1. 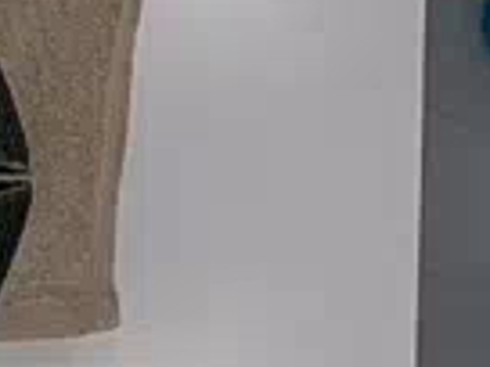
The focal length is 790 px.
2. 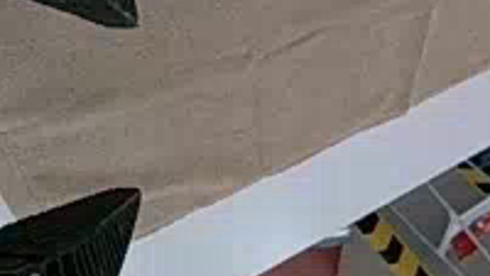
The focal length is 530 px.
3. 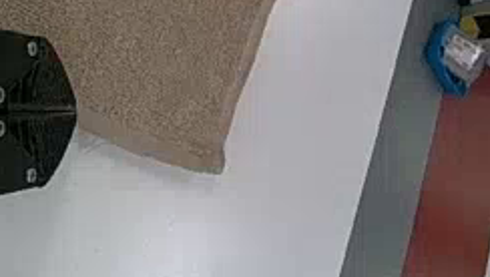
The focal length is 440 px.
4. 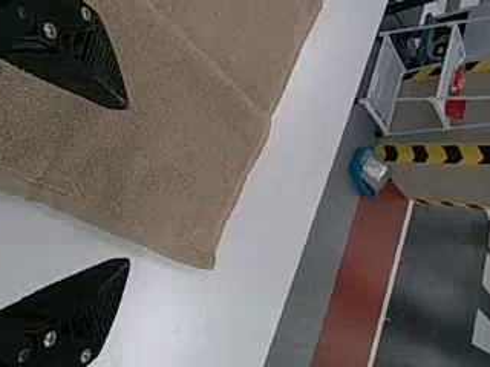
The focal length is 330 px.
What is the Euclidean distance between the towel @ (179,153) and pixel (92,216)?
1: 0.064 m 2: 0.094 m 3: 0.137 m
2: 0.094 m

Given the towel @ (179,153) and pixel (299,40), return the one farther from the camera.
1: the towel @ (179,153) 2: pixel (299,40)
2: pixel (299,40)

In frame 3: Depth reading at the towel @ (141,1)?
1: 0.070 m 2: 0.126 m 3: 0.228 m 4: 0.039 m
3: 0.228 m

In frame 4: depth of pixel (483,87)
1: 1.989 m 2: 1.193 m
1: 1.989 m

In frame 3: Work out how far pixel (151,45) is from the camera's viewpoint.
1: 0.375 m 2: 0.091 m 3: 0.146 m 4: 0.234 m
4: 0.234 m

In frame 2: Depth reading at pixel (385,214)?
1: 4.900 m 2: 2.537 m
2: 2.537 m

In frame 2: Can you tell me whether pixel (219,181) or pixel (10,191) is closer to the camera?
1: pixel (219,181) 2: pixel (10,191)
2: pixel (10,191)

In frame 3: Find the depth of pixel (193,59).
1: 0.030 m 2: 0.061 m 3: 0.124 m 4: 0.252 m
4: 0.252 m

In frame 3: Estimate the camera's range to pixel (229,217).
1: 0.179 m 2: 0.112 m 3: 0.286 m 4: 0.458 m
3: 0.286 m

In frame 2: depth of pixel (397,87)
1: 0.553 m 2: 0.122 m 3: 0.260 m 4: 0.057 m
1: 0.553 m

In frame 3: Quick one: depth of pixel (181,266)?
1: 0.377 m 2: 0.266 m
2: 0.266 m

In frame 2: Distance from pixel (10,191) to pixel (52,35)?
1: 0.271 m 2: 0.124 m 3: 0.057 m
2: 0.124 m

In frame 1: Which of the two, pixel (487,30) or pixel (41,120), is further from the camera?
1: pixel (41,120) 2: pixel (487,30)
2: pixel (487,30)

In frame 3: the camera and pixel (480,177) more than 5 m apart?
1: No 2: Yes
1: No

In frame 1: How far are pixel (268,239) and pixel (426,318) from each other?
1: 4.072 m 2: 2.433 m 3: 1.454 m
3: 1.454 m

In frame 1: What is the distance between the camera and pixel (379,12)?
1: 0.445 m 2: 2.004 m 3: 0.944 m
1: 0.445 m

